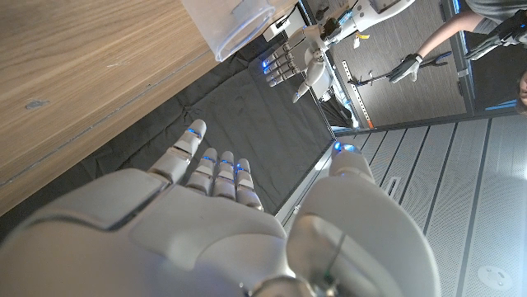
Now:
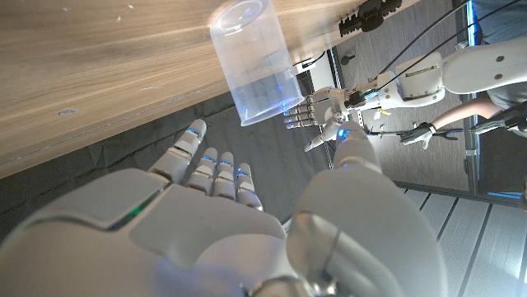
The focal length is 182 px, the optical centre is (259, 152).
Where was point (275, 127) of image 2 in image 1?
[263, 98]
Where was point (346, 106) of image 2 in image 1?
[323, 39]
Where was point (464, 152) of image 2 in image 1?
[456, 74]
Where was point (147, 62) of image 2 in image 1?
[98, 16]
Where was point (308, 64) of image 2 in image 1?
[281, 23]
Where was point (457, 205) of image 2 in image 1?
[457, 130]
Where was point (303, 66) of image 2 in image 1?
[277, 26]
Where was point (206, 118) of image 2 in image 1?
[192, 106]
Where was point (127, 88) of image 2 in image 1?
[90, 64]
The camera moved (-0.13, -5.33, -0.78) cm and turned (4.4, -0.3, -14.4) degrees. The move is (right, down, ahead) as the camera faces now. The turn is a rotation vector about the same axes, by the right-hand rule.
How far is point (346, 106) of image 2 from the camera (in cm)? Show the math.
In image 1: (323, 39)
Lens distortion: small, but non-square pixels can throw off triangulation
Estimated depth ≈ 40.4 cm
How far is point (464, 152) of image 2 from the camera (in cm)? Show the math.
In image 1: (456, 74)
Lens distortion: small, but non-square pixels can throw off triangulation
Estimated depth ≈ 152.8 cm
